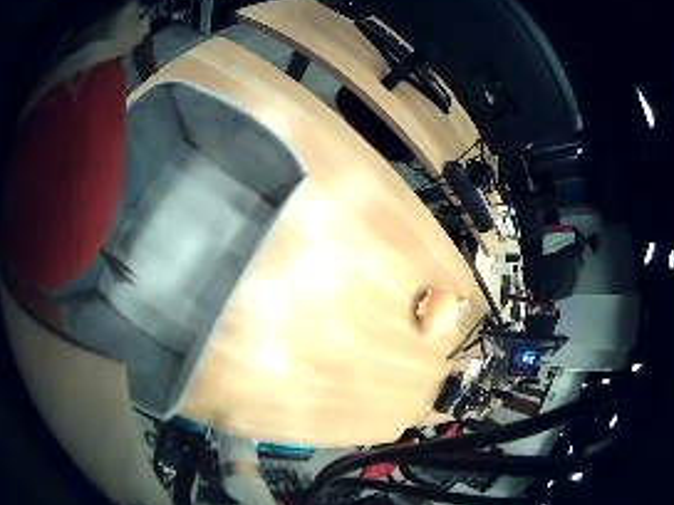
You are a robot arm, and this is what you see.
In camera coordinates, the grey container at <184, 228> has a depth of 9.5 inches.
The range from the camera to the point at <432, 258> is 20.8 inches.
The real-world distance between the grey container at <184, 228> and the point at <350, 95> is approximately 33.1 inches.
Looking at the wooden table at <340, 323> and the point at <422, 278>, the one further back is the point at <422, 278>.
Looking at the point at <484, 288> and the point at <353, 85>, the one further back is the point at <484, 288>.
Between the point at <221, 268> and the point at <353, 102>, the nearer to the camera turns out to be the point at <221, 268>.
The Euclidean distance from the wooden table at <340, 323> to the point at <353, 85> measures 22.0 inches.
